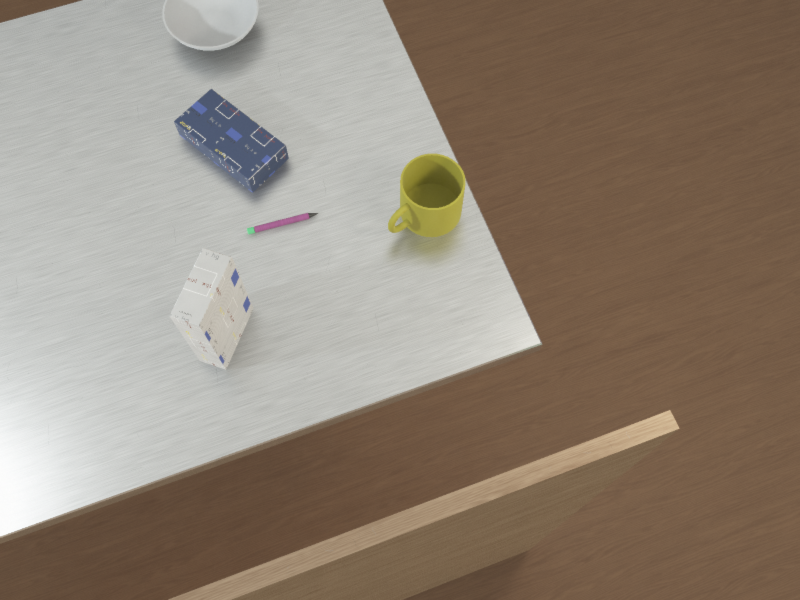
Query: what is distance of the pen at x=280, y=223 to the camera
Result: approximately 1.22 m
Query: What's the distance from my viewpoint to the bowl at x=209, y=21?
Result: approximately 1.37 m
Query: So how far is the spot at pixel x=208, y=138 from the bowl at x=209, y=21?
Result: approximately 0.25 m
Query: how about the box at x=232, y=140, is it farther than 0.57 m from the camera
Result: yes
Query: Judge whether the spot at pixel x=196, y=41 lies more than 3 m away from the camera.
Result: no
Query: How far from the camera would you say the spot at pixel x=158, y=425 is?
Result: approximately 1.11 m
